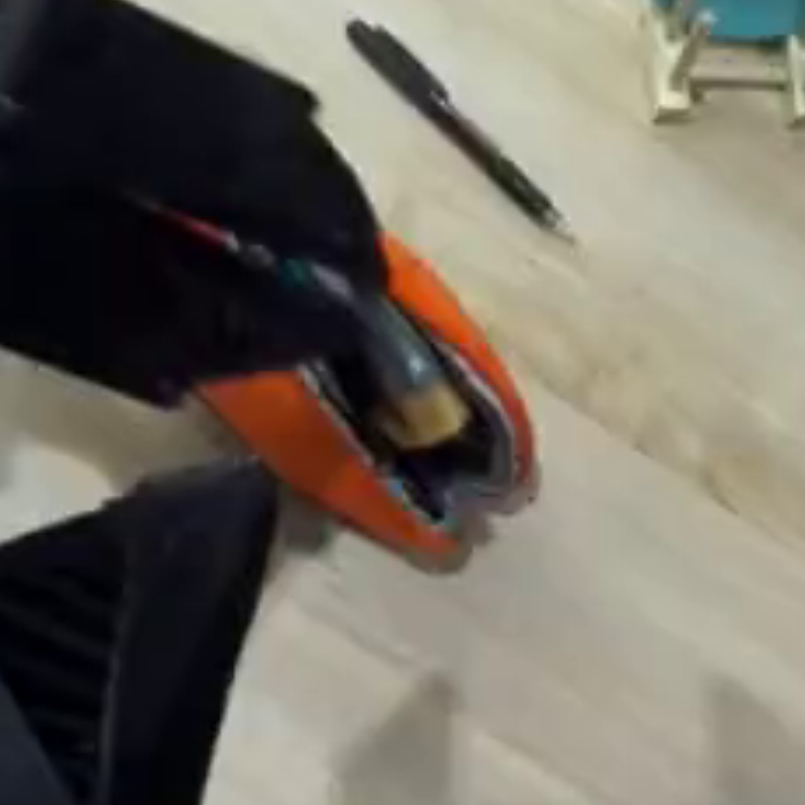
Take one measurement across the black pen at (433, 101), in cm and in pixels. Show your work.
Physical size ≈ 14.4 cm
Edge pixels: (351, 19), (572, 239)
Apparent size = √((572 − 351)² + (239 − 19)²) = 312 px
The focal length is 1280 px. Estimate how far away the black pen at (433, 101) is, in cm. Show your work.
Depth = focal length × physical size ÷ apparent size = 1280 × 14.4 ÷ 312 = 59.1 cm
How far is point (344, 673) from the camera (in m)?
0.52
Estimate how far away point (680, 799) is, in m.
0.53
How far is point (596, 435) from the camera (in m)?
0.56
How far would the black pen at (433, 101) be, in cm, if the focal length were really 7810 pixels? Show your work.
Depth = focal length × physical size ÷ apparent size = 7810 × 14.4 ÷ 312 = 360.5 cm
